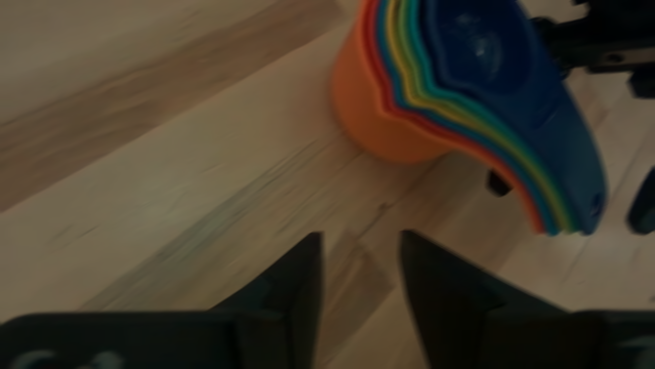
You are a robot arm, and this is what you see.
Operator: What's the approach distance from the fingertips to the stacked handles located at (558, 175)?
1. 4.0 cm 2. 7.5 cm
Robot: 1
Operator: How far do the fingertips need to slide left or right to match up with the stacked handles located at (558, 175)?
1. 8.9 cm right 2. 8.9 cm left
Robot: 1
